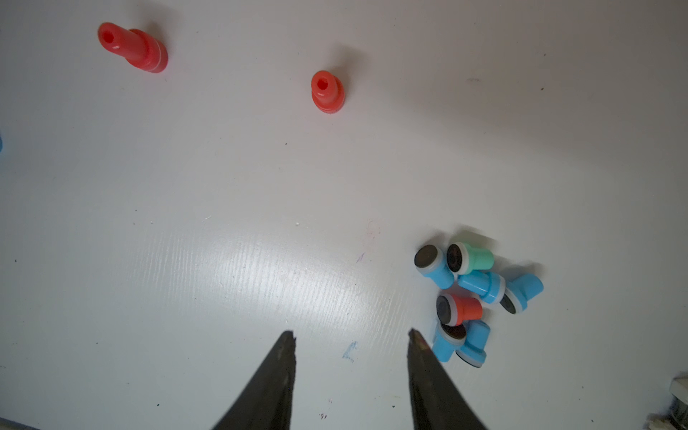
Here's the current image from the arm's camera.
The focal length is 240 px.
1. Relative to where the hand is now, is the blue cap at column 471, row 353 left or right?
I'm going with right.
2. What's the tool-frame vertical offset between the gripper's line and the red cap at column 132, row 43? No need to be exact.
Estimate: 11cm up.
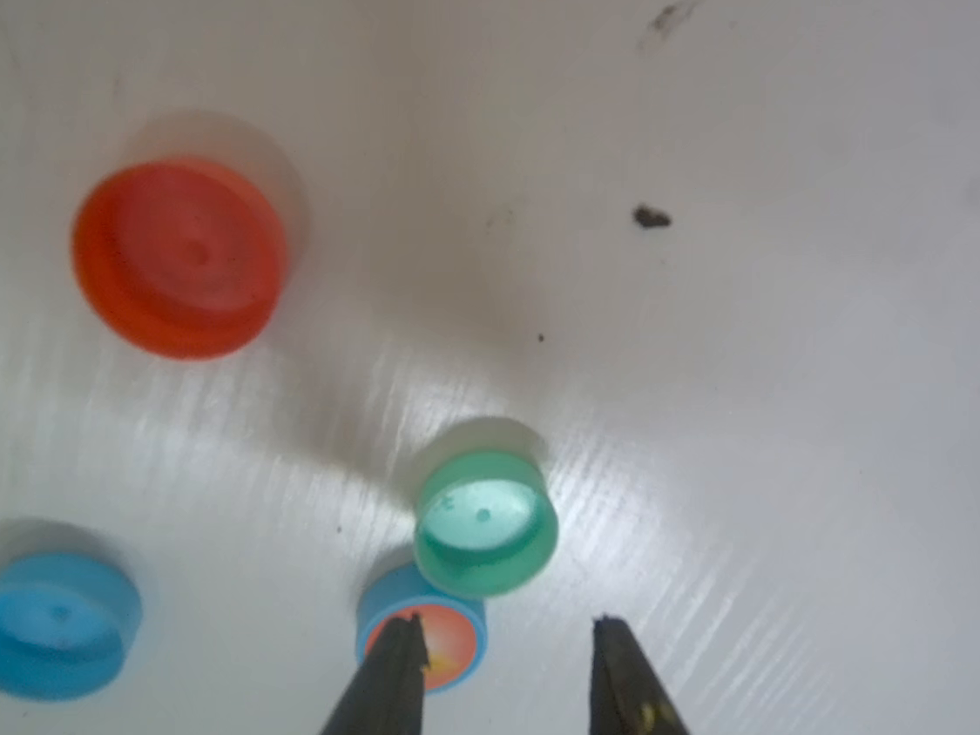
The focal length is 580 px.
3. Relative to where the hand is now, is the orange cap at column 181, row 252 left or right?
I'm going with left.
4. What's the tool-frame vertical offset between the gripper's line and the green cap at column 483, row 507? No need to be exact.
Estimate: 1cm up.
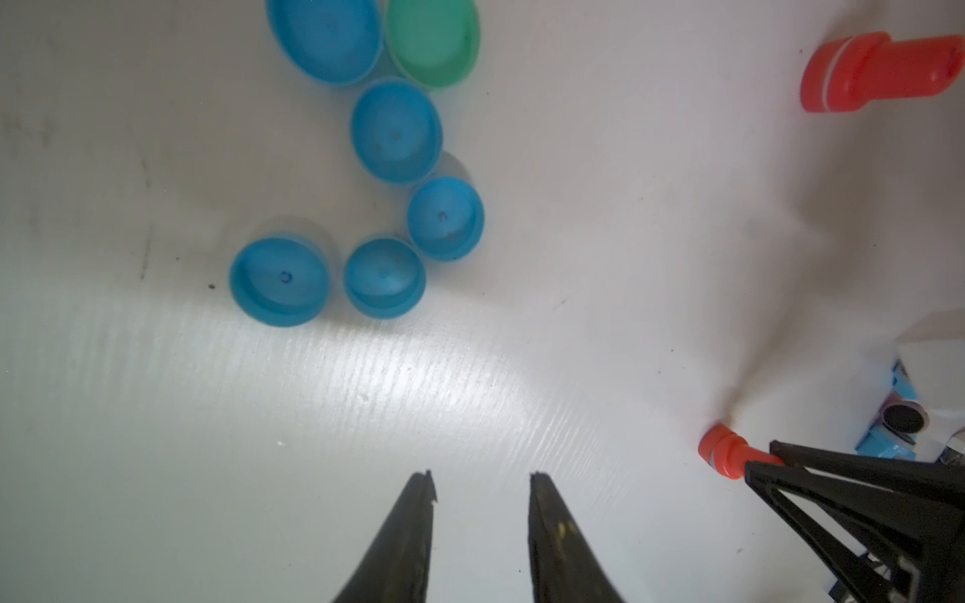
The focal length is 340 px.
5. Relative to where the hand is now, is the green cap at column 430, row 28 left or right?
I'm going with left.
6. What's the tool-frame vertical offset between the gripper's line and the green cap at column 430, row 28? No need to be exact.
Estimate: 11cm up.
